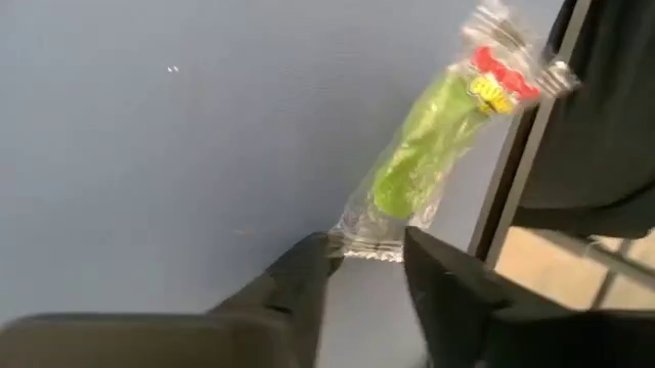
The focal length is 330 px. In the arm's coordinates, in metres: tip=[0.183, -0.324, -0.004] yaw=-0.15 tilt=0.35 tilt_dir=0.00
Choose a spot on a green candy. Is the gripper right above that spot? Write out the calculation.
Green candy: pixel (430, 133)
Where the gripper would land: (360, 245)
Gap right in the image ≈ 0.019 m
Gap up in the image ≈ 0.036 m
Image right, in the arm's axes = (cos(yaw), sin(yaw)) = (cos(-0.15), sin(-0.15)) = (0.989, -0.149)
Image up, in the arm's axes = (-sin(yaw), cos(yaw)) = (0.149, 0.989)
Move = gap right × image right + gap up × image up = 0.019 × (0.989, -0.149) + 0.036 × (0.149, 0.989) = (0.024, 0.033) m
New position = tip + move = (0.183, -0.324) + (0.024, 0.033) = (0.207, -0.291) m
Distance to move = √(0.024² + 0.033²) = 0.041 m
Lined up (within 0.02 m)? 0.041 ≥ 0.02, so no
